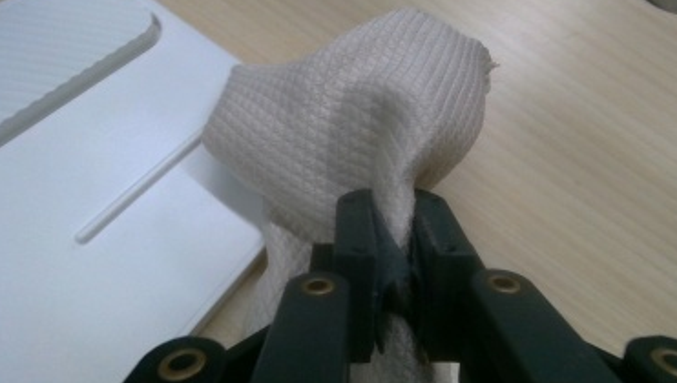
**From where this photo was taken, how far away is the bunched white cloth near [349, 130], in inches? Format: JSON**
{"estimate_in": 3.7}

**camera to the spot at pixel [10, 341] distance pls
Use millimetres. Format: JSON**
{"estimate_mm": 95}

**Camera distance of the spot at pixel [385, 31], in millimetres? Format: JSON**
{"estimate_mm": 101}

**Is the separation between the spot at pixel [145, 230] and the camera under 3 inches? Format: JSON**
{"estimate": false}

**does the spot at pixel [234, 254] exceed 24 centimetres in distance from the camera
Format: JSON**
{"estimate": false}

